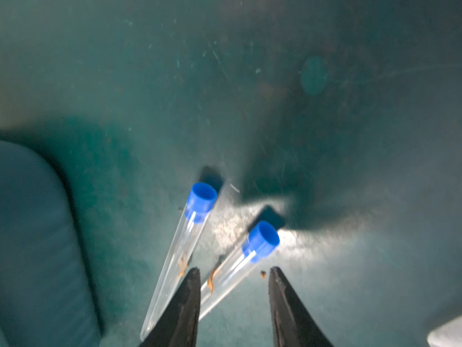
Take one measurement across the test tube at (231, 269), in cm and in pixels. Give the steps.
True span ≈ 1.7 cm
Endpoints: (223, 261), (242, 279)
Apparent span = √((242 - 223)² + (279 - 261)²) = 26 px
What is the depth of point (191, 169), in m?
0.123
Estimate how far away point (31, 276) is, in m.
0.133
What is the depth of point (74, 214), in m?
0.172
